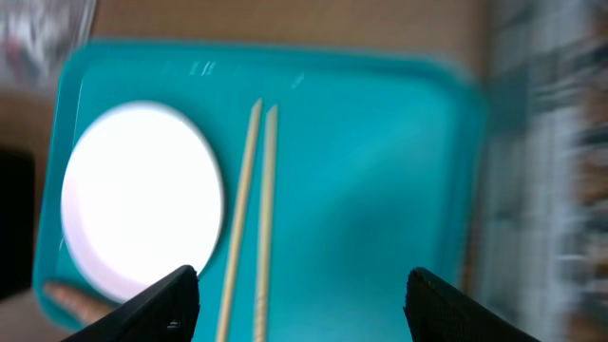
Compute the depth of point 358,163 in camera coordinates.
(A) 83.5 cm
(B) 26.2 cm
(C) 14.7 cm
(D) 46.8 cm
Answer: (B)
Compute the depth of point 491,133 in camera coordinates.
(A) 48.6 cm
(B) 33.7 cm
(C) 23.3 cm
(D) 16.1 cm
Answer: (C)
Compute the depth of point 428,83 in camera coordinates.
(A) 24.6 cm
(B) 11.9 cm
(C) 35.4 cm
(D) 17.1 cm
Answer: (A)
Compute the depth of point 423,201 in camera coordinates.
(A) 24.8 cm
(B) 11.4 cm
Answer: (A)
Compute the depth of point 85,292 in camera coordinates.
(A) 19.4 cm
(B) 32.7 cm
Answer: (B)
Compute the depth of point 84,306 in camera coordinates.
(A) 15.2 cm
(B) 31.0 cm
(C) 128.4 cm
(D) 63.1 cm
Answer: (B)
